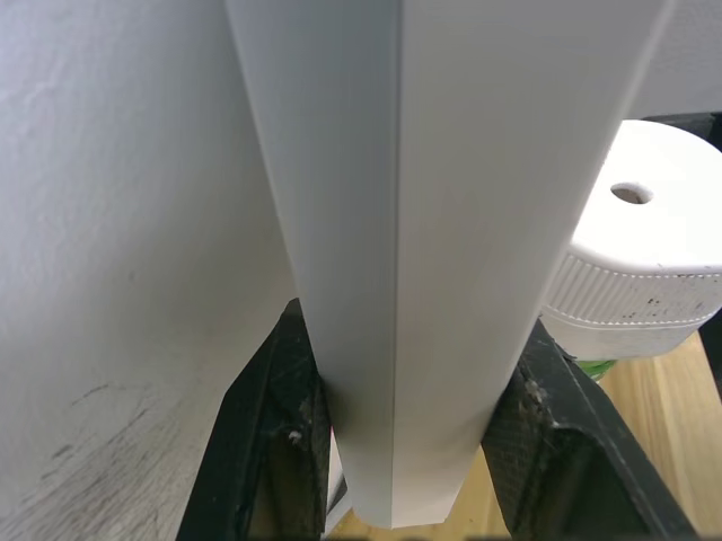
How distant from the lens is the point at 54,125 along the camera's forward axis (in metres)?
0.064

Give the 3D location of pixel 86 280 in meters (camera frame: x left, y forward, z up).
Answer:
(0.047, 0.076, -0.002)

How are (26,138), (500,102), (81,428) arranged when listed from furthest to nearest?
(81,428) → (26,138) → (500,102)

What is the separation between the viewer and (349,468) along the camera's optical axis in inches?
3.62

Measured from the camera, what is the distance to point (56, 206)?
0.224 feet

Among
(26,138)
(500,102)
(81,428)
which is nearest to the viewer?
(500,102)

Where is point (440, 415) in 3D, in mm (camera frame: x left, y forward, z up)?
(-13, 68, -22)

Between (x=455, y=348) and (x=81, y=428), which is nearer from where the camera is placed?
(x=455, y=348)

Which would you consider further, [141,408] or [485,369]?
[141,408]

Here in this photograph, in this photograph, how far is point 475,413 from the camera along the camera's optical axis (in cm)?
6.9

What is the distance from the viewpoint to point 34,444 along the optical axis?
0.263 feet

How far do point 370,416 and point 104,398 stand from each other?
2.22 inches

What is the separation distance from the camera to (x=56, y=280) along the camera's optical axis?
7.2 centimetres

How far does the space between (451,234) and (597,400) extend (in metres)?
0.033

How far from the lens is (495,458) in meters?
0.074

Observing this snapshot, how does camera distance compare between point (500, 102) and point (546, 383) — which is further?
point (546, 383)

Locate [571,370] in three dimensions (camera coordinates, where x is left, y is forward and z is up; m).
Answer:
(-0.031, 0.065, -0.015)

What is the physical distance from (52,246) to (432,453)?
0.071m

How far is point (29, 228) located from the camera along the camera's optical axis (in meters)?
0.066

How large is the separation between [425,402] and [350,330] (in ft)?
0.059

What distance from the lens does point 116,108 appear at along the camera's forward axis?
0.230 feet

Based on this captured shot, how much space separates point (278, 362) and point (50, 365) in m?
0.042
